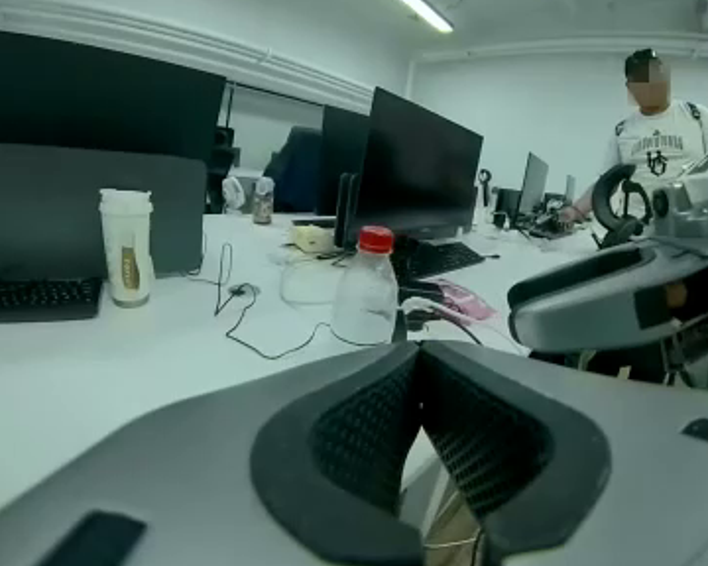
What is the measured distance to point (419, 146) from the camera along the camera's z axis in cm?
72.6

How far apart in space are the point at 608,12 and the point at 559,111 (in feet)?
4.60

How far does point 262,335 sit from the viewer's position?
50.0 centimetres

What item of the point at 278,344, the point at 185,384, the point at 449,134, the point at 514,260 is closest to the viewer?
the point at 185,384

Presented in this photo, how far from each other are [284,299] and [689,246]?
612mm

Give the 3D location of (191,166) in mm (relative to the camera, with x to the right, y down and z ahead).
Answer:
(-338, -218, 552)

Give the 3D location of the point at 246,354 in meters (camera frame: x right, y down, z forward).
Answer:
(-0.157, 0.108, 0.449)

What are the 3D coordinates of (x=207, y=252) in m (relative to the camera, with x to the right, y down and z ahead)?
(-0.399, -0.068, 0.795)

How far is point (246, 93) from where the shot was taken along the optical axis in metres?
2.93

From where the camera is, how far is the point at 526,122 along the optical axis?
2.73 meters

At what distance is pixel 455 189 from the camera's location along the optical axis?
93.5 cm

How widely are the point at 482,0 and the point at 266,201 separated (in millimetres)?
3645

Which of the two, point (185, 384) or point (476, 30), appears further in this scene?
point (476, 30)

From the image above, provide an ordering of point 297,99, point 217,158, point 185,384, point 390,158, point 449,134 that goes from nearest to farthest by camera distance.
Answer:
point 185,384, point 390,158, point 449,134, point 217,158, point 297,99

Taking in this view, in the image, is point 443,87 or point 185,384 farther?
point 443,87

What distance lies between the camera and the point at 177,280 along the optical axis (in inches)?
24.46

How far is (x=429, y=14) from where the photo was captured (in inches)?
86.18

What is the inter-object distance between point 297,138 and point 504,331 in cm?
124.2

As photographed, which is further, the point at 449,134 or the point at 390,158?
the point at 449,134

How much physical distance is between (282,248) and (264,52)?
2.70m

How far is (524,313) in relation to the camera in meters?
0.13

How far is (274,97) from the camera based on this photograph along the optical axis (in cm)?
312.7

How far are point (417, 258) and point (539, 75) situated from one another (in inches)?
135.29
